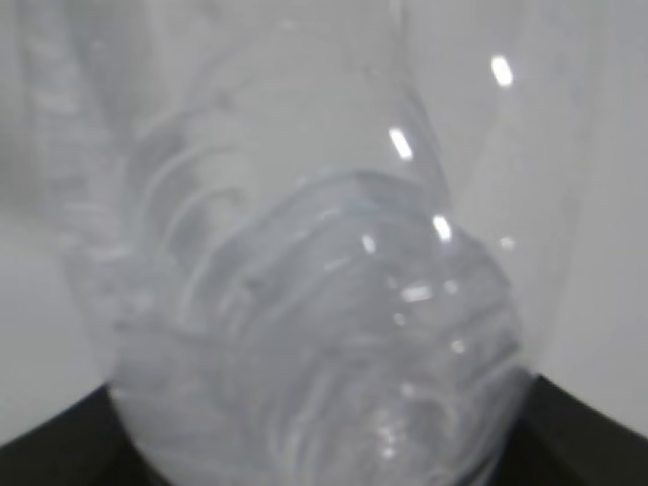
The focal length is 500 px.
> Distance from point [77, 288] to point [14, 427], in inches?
Just about 2.5 inches.
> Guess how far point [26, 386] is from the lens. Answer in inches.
8.6 inches, roughly.
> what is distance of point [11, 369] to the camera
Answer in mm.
Looks like 214 millimetres.
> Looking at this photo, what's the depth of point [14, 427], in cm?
Approximately 21.2 centimetres.
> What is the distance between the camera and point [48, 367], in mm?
Roughly 227 millimetres from the viewpoint.
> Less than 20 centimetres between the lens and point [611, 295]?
No.
